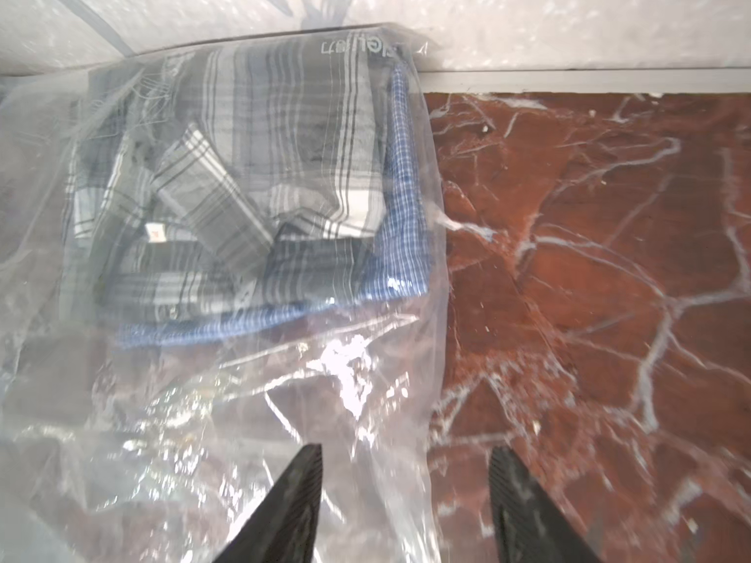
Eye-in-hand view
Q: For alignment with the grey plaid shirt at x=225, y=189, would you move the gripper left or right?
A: left
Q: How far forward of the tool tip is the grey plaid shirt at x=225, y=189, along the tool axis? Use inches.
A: about 7.9 in
